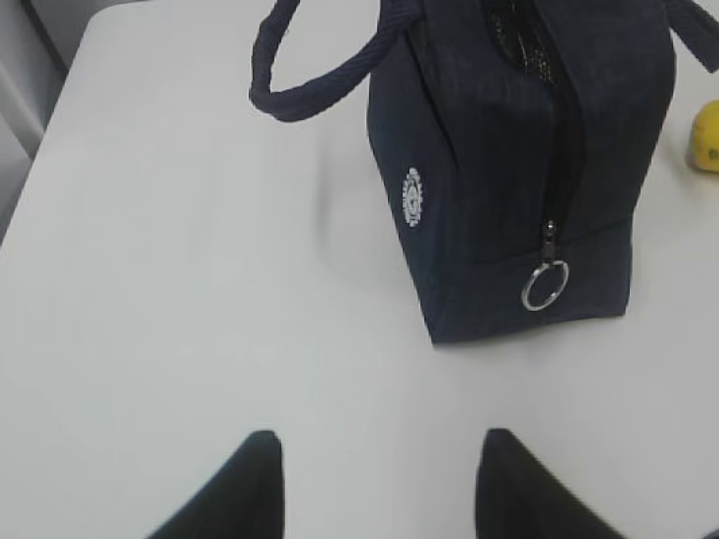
In the pointing direction, the distance still to close between the jaws and the small white logo is 21.1 centimetres.
Measured at the fingertips, my distance to the bag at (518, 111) is 16.1 centimetres.
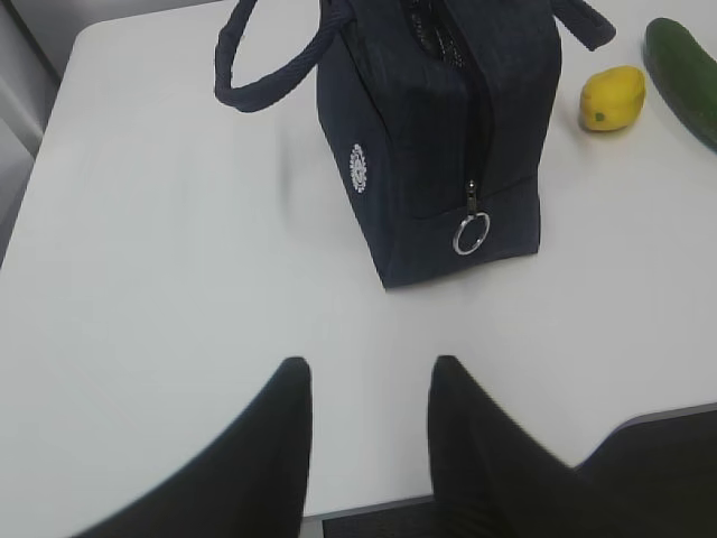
In the pointing direction, the distance still to close between the jaws and the bag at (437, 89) is 14.4 centimetres.
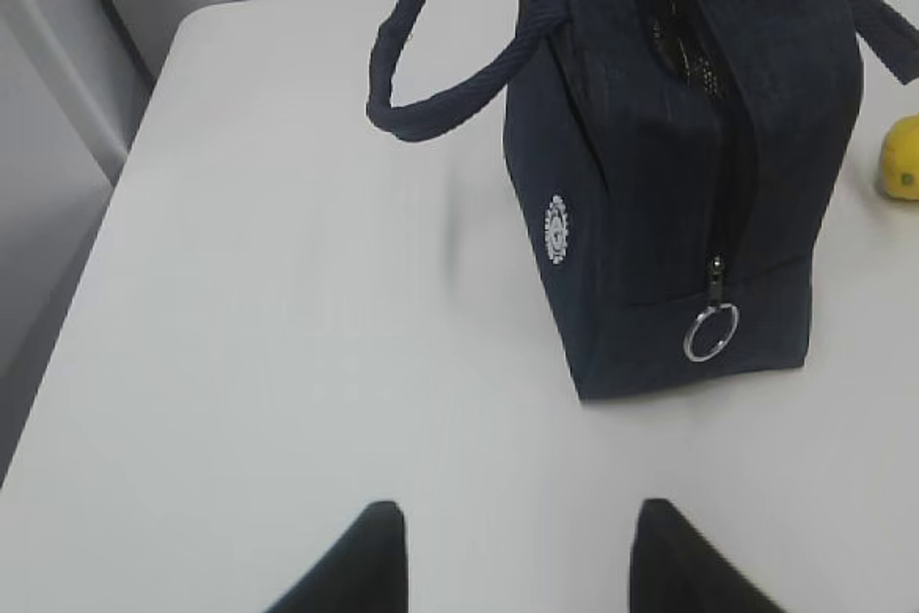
In the pointing direction, the distance still to close between the jaws and the bag at (679, 132) is 14.3 centimetres.
